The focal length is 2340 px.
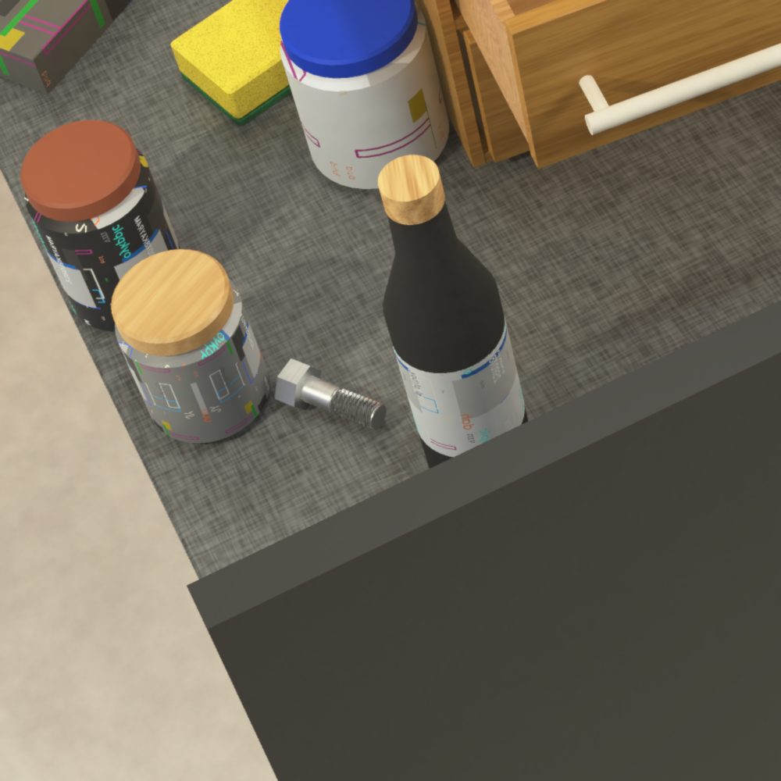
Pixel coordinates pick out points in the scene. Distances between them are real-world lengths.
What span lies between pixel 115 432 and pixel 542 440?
1733mm

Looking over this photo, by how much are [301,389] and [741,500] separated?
50.7 cm

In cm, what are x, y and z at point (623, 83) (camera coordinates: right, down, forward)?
(12.3, -16.2, 123.1)

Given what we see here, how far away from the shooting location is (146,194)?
134.4 centimetres

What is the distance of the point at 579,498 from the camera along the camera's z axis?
81.7 centimetres

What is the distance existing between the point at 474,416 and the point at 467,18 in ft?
0.810

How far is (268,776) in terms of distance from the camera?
221.2 cm

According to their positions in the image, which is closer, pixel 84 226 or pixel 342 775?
pixel 342 775

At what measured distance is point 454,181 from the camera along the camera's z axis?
1.433 metres

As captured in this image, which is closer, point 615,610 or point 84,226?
point 615,610

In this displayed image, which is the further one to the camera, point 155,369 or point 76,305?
point 76,305

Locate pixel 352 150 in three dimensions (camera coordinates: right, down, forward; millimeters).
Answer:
(-23, -145, 1408)

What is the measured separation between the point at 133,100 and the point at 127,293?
0.889 feet

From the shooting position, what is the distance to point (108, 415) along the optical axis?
2.515 meters

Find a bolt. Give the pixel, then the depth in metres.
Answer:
[325,395], 1.326 metres

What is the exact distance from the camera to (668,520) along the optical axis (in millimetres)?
850

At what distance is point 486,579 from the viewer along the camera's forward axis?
82.7 cm

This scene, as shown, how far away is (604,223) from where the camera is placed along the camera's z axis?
1390 millimetres
